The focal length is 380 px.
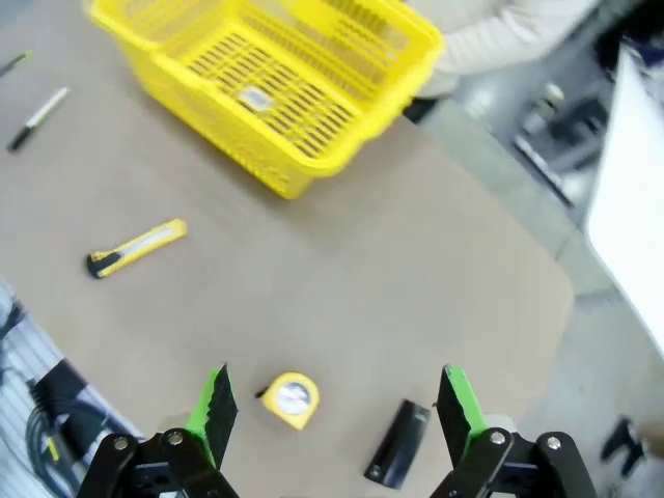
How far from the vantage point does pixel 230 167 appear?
485mm

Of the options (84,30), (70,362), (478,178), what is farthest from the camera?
(478,178)

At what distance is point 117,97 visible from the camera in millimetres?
466

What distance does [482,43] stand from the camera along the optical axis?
0.473 m

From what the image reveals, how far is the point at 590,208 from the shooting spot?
0.656 meters

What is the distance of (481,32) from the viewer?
464 millimetres

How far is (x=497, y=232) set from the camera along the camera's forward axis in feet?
1.840

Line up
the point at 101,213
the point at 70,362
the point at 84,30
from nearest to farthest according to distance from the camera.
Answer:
the point at 70,362
the point at 101,213
the point at 84,30

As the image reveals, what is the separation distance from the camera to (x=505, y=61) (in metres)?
0.497

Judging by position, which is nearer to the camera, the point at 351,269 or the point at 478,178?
the point at 351,269

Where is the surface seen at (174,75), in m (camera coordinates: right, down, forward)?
(-0.146, -0.169, 0.301)

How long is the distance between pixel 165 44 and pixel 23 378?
59.8 centimetres

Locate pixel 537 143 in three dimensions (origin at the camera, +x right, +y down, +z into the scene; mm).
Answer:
(1183, -654, 1886)

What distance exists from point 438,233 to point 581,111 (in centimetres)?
186.1

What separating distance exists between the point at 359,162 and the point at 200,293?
11.12 inches

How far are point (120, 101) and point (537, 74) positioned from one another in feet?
8.283

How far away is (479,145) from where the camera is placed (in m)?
1.759

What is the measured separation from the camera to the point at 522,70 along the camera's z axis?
2023 millimetres

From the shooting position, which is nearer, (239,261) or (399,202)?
(239,261)

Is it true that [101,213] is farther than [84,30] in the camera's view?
No

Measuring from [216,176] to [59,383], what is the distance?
1.418 feet

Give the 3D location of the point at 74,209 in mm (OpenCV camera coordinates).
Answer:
(-350, -65, 425)

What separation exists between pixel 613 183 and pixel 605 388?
5.091 ft
